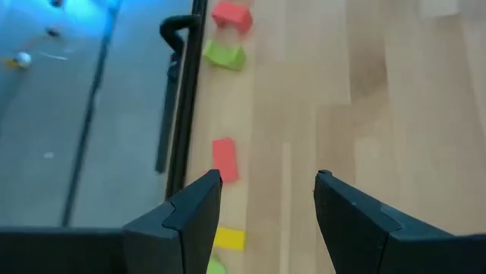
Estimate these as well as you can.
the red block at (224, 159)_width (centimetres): 3
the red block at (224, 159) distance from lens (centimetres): 36
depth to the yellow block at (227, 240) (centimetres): 33
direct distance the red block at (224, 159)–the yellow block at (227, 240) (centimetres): 11
